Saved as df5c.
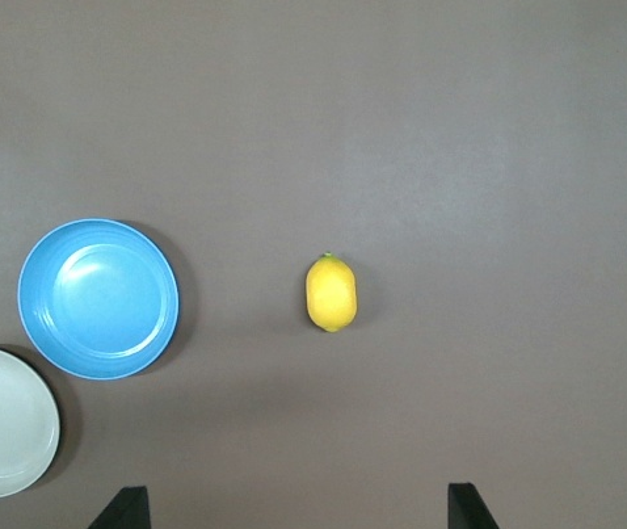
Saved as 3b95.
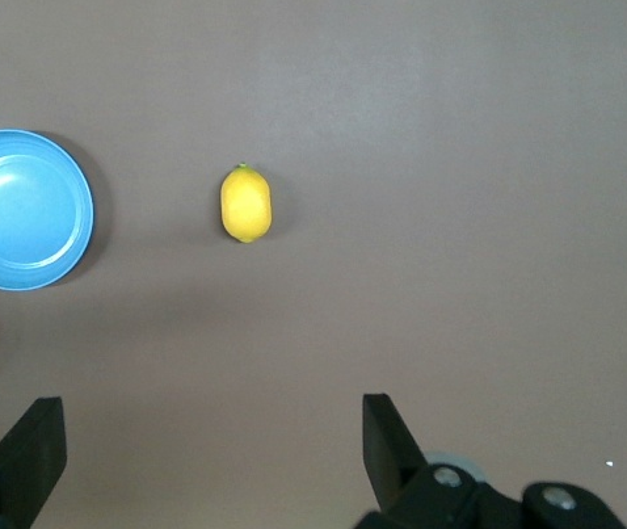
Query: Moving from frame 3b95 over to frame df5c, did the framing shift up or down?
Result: up
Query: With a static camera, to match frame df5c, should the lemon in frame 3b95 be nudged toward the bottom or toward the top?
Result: toward the bottom
